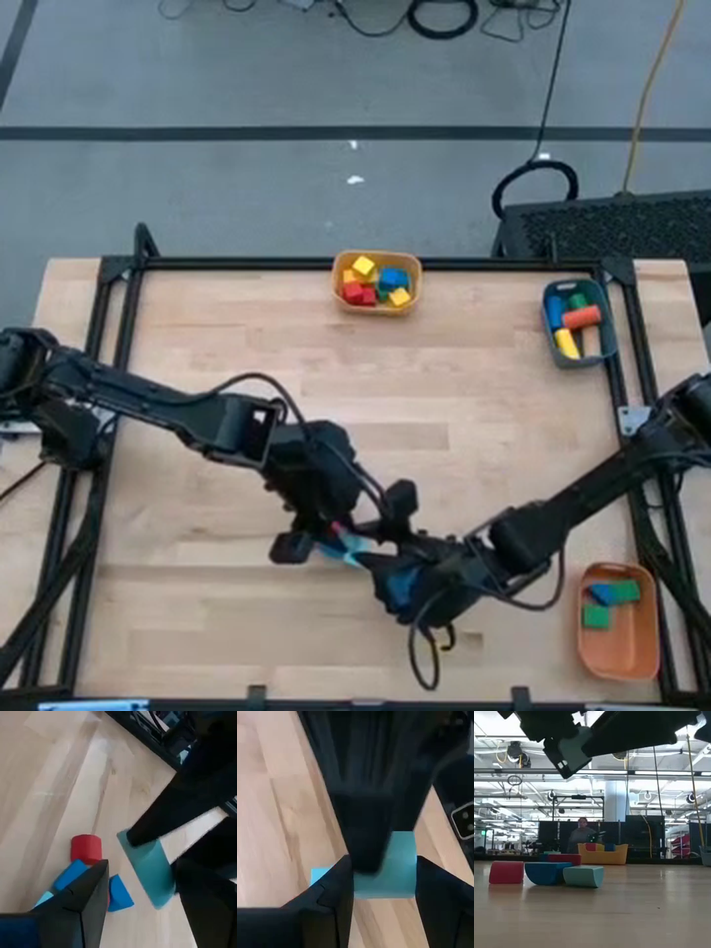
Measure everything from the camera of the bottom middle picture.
Input: Work out how far the spot at <340, 855> is from the camera's viewpoint. Answer in mm. A rough figure will do. Number only.
Output: 247
Input: The cyan block at <398, 862> further away than the spot at <278, 816>?
Output: No.
Input: Depth comparison between the spot at <436, 889> and the spot at <453, 739>: which is farther?
Output: spot at <453, 739>
Input: what's the real distance the spot at <461, 785> to the cyan block at <398, 862>
Answer in mm. A rough figure will do. Number only.
Output: 379
Input: In terms of distance to the camera, which is greater: the spot at <461, 785> or the spot at <251, 721>?
Output: spot at <461, 785>
Input: Depth reading at the spot at <310, 801> in mm? A rough figure will do. Number only.
Output: 259
Input: Can you measure the spot at <436, 889> to the spot at <453, 739> in mm? A rough figure will do. Number only.
Output: 84
